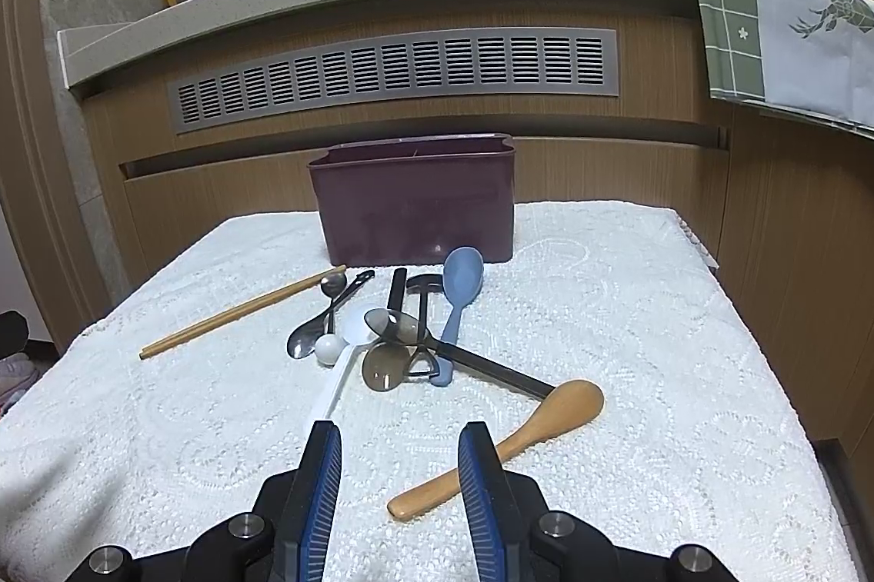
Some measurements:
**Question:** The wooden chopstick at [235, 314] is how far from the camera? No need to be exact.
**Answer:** Its depth is about 40 cm.

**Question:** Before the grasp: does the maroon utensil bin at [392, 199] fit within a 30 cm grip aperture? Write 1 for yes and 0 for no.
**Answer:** 1

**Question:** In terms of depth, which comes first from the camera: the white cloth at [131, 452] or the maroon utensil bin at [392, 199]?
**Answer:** Going with the white cloth.

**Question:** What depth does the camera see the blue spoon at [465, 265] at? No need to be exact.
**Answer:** It's about 39 cm away.

